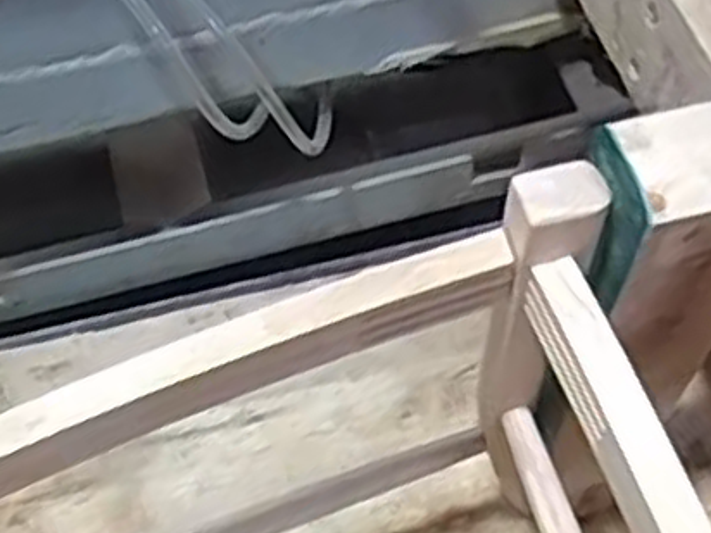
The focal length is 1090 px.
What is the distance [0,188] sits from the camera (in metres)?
1.209

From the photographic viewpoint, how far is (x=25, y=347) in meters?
0.991

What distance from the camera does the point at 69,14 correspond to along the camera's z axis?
71.9cm

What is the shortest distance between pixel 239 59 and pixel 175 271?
289mm

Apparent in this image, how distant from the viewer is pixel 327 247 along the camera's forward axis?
1.042 meters

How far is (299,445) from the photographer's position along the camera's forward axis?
3.092 feet

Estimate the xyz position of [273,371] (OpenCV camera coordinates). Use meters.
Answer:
(-0.042, 0.054, 0.552)

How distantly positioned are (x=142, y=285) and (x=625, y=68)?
514 mm

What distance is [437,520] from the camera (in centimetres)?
91.2

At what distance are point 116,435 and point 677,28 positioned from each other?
37.9cm

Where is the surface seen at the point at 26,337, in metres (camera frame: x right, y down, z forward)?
(-0.308, 0.066, 0.994)

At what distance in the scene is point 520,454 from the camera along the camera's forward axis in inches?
27.21

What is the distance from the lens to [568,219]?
526 millimetres

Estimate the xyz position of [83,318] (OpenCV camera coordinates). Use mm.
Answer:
(-258, 49, 1010)

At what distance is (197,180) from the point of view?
1.088 meters
